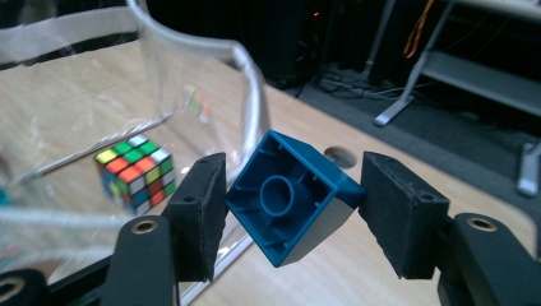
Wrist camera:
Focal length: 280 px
Operator: Tell me if the point at <92, 226> is farther away than the point at <440, 256>. Reply YES or NO.
Robot: YES
Operator: Who's closer to the camera, the point at <368, 36> or the point at <181, 15>?
Robot: the point at <181, 15>
Operator: Say the depth of the point at <139, 66>.
Robot: about 55.2 centimeters
Operator: what depth is the point at <281, 46> at
Robot: about 165.6 centimeters
